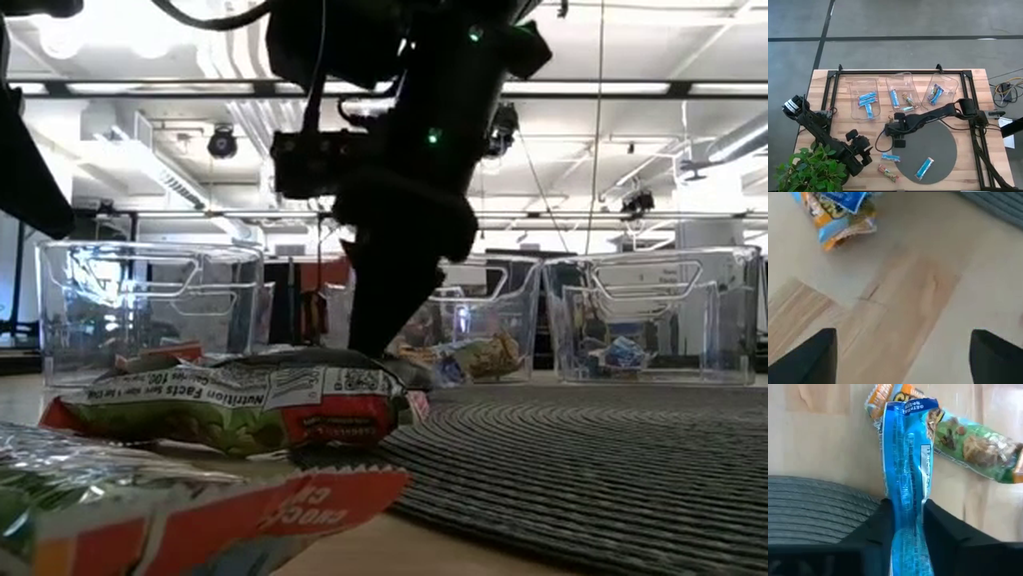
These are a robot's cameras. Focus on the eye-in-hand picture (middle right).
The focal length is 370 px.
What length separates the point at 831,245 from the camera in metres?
0.21

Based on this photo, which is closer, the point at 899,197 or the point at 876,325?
the point at 876,325

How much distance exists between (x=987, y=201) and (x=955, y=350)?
91 millimetres

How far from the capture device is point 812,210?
21.1 centimetres

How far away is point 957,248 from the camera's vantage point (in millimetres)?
214

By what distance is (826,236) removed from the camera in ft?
0.67

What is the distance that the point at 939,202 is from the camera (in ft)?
0.74

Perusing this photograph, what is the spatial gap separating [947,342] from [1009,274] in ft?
0.17

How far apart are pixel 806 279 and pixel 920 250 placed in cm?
6.7

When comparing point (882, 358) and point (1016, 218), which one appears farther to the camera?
point (1016, 218)

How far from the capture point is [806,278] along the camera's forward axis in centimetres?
20.8

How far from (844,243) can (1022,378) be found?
0.15m

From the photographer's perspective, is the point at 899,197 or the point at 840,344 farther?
the point at 899,197

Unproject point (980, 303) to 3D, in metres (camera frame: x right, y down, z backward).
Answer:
(0.045, 0.008, -0.203)

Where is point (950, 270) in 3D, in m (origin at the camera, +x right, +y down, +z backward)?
(0.030, -0.010, -0.210)

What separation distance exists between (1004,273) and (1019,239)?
2.4 centimetres

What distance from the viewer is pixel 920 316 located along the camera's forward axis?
200 mm

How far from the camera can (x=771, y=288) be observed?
8.12 inches

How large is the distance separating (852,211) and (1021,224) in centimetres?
9.7

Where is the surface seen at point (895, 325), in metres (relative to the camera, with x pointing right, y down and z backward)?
(-0.001, 0.020, -0.199)

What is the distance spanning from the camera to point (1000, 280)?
207 mm
